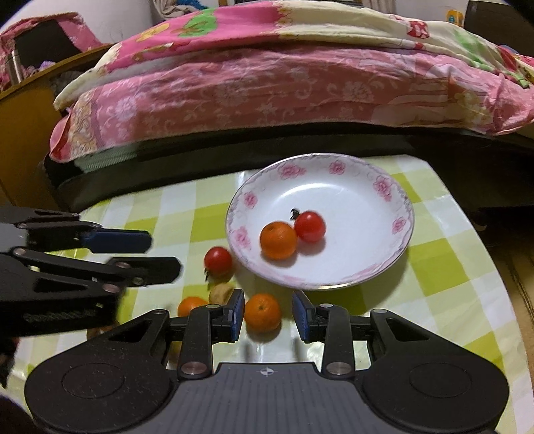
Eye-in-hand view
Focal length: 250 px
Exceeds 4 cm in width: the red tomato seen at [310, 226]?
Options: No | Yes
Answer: No
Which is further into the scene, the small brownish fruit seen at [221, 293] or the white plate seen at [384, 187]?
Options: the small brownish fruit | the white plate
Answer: the white plate
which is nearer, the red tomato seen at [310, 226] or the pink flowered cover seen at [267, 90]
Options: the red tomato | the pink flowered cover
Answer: the red tomato
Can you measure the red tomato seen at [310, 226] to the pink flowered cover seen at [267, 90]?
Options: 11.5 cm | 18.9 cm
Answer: 18.9 cm
